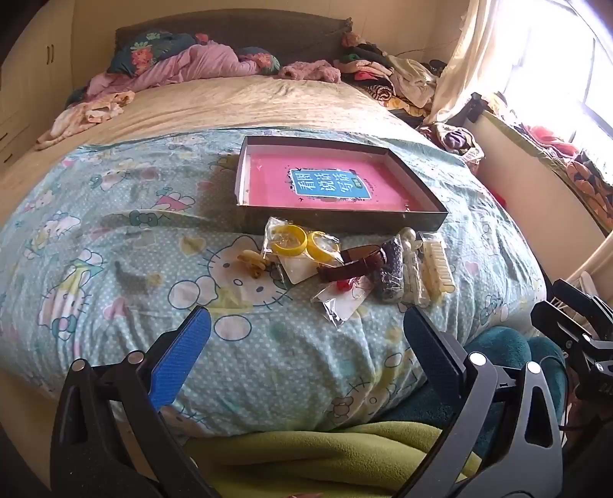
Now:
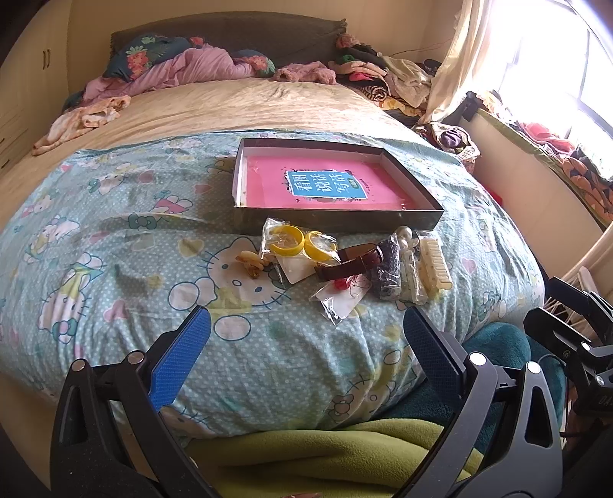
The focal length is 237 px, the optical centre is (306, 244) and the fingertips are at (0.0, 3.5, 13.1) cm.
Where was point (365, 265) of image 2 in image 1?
[368, 266]
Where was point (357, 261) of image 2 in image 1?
[360, 263]
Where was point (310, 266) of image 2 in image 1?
[312, 267]
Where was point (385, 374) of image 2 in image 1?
[386, 377]
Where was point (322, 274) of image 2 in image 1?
[324, 275]
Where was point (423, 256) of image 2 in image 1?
[426, 258]
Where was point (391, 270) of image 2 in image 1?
[394, 272]
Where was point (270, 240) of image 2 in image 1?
[272, 240]
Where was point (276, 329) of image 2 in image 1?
[277, 330]
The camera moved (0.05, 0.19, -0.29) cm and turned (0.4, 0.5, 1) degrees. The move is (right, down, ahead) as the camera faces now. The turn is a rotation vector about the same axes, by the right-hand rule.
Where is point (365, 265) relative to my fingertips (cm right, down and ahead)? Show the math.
In image 1: (368, 266)
Lens distortion: small
Without the rotation = (368, 266) rotated by (-0.4, -0.5, -1) degrees = (366, 267)
Parallax in y = 267 - 265 = 2 px, too small to triangulate
Estimated depth ≈ 21.3 cm
Right of the camera ≈ 5.5 cm
Down from the camera ≈ 1.9 cm
Offset = (right, down, depth) - fingertips = (5.5, 1.9, 21.3) - (0.0, 3.5, 13.1) = (5.5, -1.6, 8.2) cm
Would closing now pinch that exact spot? no
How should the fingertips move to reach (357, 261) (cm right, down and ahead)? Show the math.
In image 1: (360, 263)
Lens distortion: small
Without the rotation = (360, 263) rotated by (-0.4, -0.5, -1) degrees = (358, 264)
Parallax in y = 264 - 261 = 3 px, too small to triangulate
Estimated depth ≈ 21.5 cm
Right of the camera ≈ 4.8 cm
Down from the camera ≈ 1.6 cm
Offset = (right, down, depth) - fingertips = (4.8, 1.6, 21.5) - (0.0, 3.5, 13.1) = (4.8, -1.9, 8.4) cm
Would closing now pinch that exact spot? no
